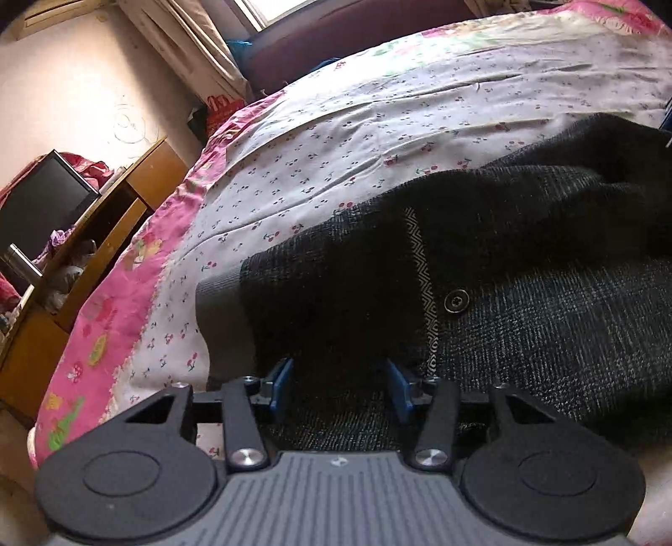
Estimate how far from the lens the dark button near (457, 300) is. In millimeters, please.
around 148 mm
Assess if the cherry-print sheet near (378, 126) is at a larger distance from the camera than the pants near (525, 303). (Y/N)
Y
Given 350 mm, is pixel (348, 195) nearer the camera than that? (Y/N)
Y
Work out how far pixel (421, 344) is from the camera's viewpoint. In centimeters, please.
around 14.8 cm
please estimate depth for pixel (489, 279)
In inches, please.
around 5.7 in
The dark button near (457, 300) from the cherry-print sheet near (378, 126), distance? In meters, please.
around 0.282 m
